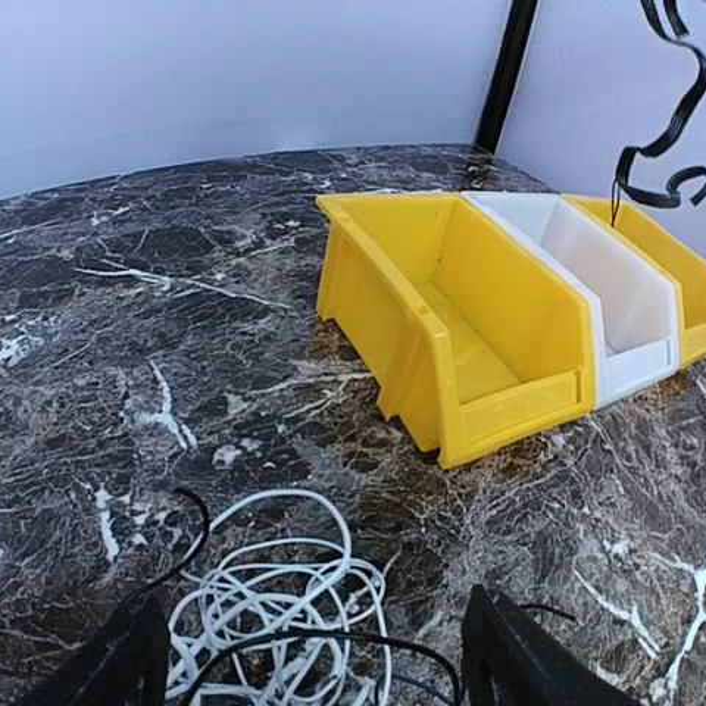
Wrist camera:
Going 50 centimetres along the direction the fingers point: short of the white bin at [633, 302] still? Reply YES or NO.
NO
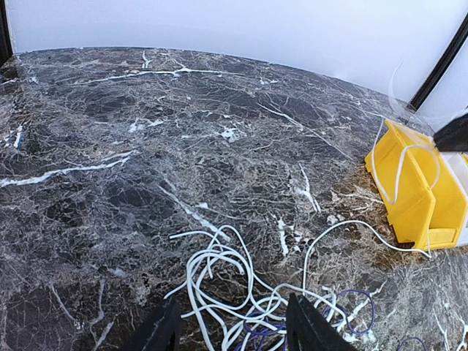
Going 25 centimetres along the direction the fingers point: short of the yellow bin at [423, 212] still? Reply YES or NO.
NO
